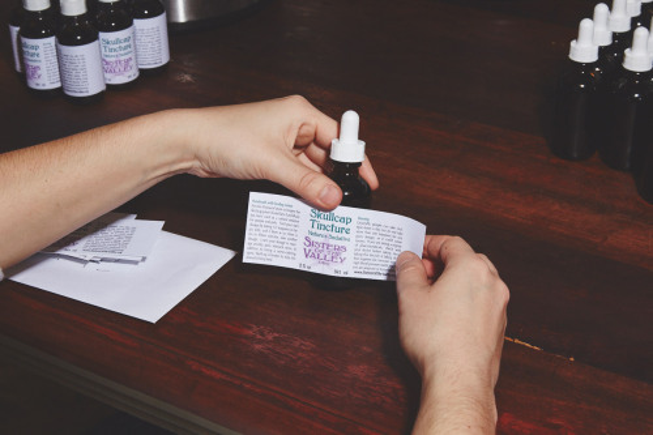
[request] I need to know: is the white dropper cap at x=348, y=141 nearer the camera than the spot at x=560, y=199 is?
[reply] yep
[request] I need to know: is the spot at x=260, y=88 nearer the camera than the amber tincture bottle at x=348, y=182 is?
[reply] nope
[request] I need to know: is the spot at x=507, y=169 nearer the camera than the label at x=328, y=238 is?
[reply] nope
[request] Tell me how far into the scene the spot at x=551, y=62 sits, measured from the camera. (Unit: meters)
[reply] about 1.090m
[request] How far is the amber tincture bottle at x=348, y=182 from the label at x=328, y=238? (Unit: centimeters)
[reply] about 3.9cm
